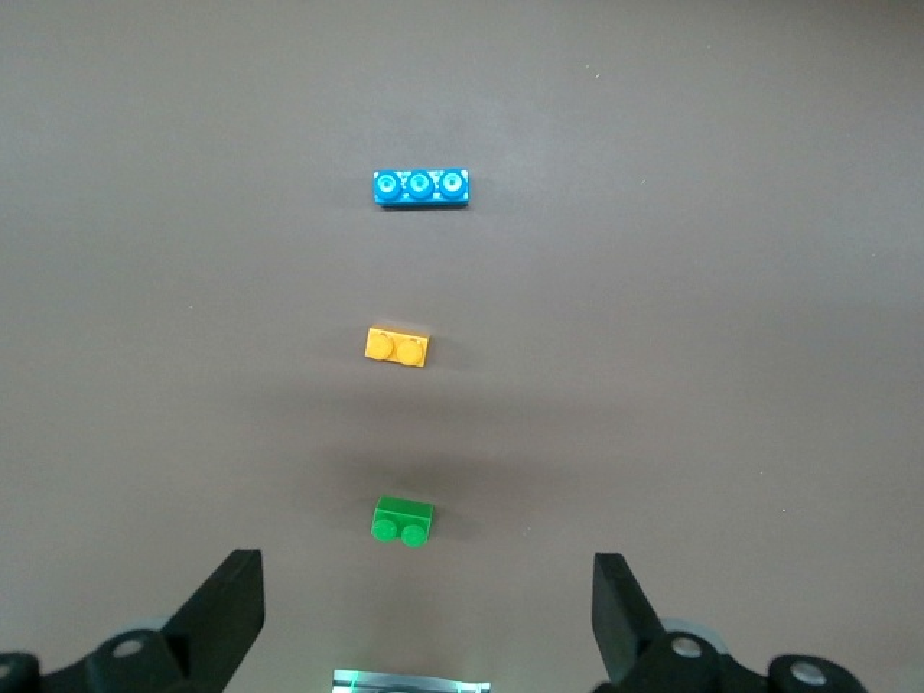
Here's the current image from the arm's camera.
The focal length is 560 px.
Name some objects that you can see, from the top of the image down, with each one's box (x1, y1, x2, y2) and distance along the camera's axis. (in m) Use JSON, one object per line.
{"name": "blue toy brick", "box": [372, 169, 469, 208], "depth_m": 0.548}
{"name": "yellow toy brick", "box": [365, 326, 429, 367], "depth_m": 0.576}
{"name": "green toy brick", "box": [371, 497, 433, 547], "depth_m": 0.614}

